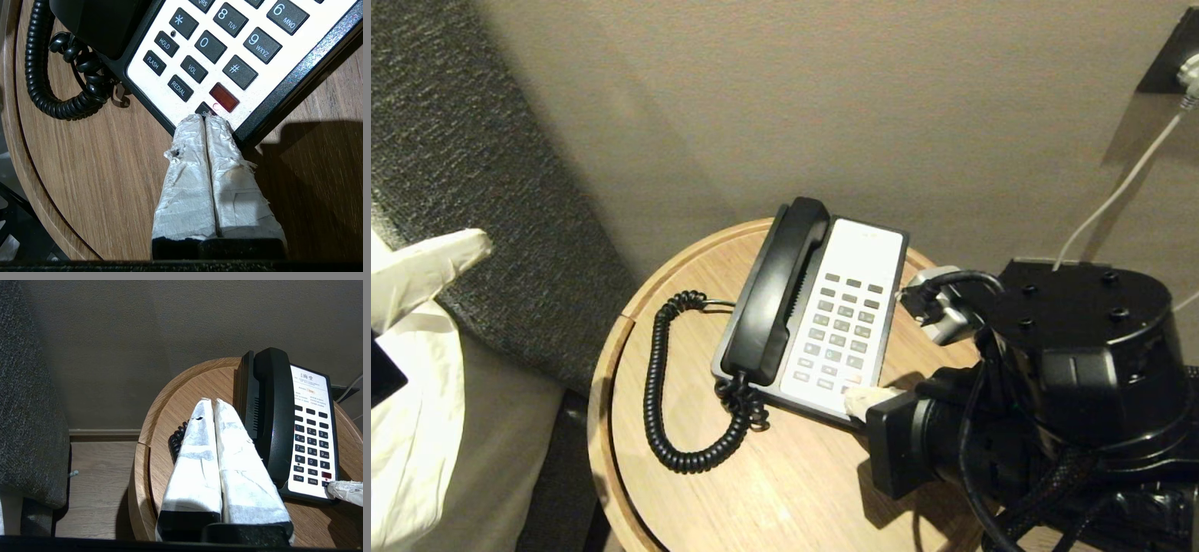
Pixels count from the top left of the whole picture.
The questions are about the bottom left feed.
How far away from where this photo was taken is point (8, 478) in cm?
30.7

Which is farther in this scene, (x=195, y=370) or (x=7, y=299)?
(x=195, y=370)

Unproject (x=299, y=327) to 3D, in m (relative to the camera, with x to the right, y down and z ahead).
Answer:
(0.246, -0.185, 0.507)

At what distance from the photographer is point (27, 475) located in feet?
1.21

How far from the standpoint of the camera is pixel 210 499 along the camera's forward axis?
2.81 inches

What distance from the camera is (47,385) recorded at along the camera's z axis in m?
0.48

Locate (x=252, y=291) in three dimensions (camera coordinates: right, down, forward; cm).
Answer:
(12.4, -21.5, 42.2)

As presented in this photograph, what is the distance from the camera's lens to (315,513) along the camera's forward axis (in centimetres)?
34.5

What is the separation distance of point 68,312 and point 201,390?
26.1 centimetres

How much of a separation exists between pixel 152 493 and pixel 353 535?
0.973 feet

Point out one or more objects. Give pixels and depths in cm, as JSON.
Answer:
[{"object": "handset", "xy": [276, 412], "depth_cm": 30.1}]

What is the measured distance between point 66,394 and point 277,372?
0.52 metres

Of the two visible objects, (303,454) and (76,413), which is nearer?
(303,454)

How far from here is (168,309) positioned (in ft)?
1.44

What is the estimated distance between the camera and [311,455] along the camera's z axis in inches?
13.28

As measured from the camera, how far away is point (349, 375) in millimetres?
695

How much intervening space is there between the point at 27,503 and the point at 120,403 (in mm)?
327

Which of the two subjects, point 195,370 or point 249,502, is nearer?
point 249,502
